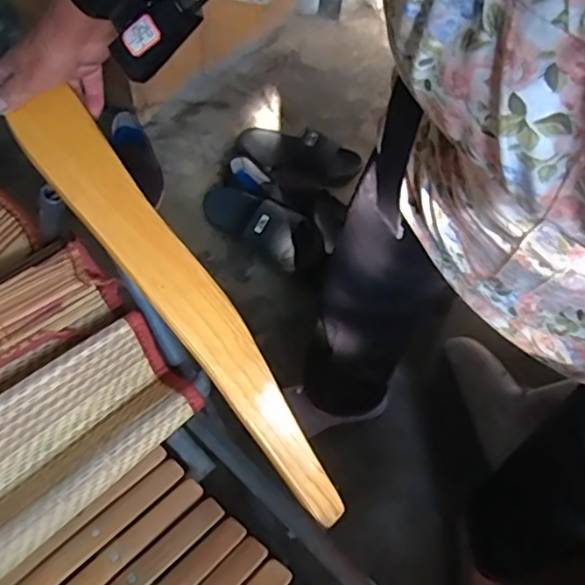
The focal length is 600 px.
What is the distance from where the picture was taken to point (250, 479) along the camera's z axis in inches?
23.22

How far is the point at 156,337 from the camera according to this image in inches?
25.29

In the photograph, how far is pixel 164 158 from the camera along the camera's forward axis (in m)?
1.346

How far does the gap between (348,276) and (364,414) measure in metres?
0.386

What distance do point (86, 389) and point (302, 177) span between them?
0.801 meters

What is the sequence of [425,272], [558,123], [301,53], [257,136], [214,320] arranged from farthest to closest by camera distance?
[301,53] → [257,136] → [425,272] → [214,320] → [558,123]

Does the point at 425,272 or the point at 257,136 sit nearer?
the point at 425,272

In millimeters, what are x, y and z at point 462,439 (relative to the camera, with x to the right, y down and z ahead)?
(262, 226, 938)

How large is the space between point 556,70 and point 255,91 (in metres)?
1.400

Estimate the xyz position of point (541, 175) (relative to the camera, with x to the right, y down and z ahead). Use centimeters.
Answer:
(9.1, -4.3, 22.2)

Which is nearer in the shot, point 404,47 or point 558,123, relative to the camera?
point 558,123

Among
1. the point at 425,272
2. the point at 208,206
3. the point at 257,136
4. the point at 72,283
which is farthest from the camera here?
the point at 257,136

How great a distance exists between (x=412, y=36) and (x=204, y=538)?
46.4cm

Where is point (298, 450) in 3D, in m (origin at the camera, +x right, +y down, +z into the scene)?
(0.005, 0.143, 0.548)

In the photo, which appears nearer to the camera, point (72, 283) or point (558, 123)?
point (558, 123)

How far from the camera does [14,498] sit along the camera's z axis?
22.21 inches

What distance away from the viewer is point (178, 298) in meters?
0.529

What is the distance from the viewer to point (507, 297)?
1.449 ft

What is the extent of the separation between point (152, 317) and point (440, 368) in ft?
1.780

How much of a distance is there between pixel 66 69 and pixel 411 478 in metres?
0.741

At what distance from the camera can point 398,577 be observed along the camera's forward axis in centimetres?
85.2

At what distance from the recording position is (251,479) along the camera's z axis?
1.935ft

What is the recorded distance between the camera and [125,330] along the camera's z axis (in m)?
0.614
